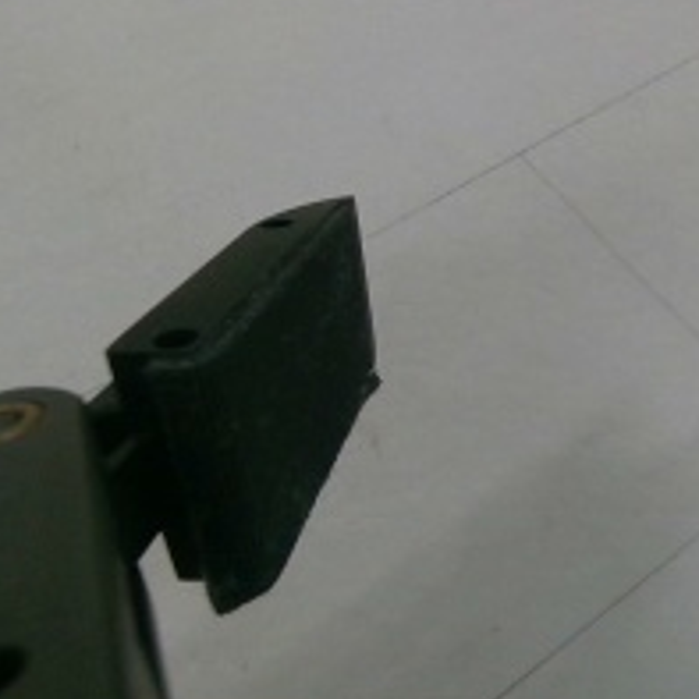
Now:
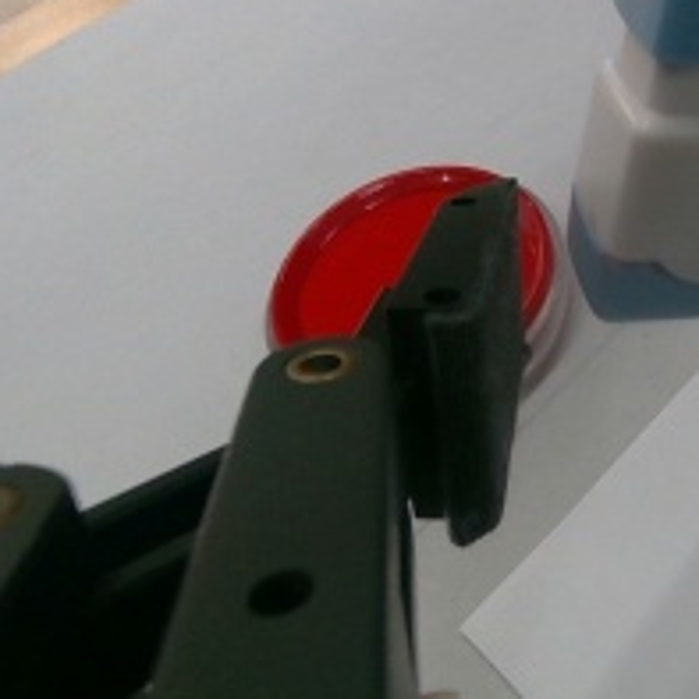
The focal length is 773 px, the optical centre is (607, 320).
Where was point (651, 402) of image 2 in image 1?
out of view
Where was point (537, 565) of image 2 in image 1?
out of view
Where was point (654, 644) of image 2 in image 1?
out of view
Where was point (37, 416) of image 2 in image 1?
out of view
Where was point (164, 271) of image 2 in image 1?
out of view
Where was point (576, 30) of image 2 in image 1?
out of view
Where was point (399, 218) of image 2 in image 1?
out of view
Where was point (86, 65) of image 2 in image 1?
out of view
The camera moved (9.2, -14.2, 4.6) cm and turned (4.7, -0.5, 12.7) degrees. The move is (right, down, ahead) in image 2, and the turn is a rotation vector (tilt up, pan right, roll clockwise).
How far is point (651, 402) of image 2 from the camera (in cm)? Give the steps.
In image 1: out of view, so can't triangulate
Depth ~ 18.5 cm
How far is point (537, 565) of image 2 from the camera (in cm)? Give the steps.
In image 1: out of view, so can't triangulate
Depth ~ 16.5 cm
